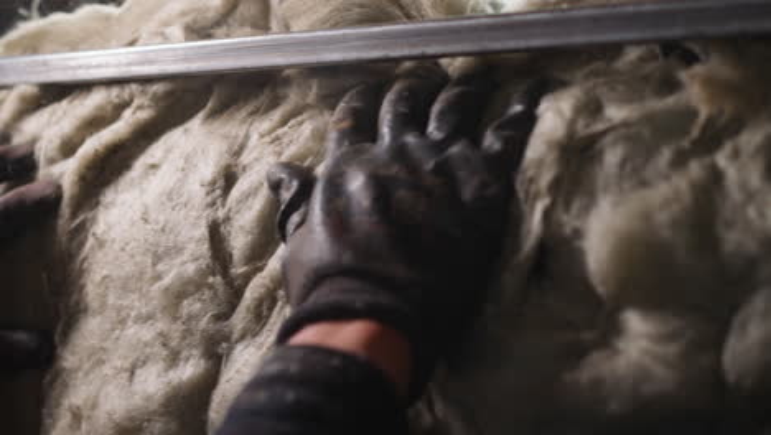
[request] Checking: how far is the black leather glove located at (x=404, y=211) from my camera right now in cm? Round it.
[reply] 45
